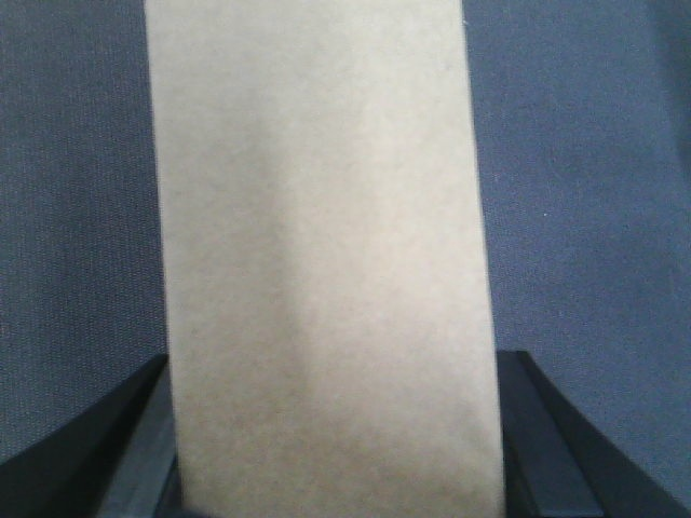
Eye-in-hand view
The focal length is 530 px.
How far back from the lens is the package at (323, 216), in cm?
8.2 cm.
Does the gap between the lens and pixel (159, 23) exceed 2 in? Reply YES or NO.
YES.
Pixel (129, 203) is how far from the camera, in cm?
26.7 cm.
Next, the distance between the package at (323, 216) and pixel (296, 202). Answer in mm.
5 mm.
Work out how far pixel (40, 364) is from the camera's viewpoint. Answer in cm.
24.8 cm.
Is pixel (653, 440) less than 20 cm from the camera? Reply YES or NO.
NO.
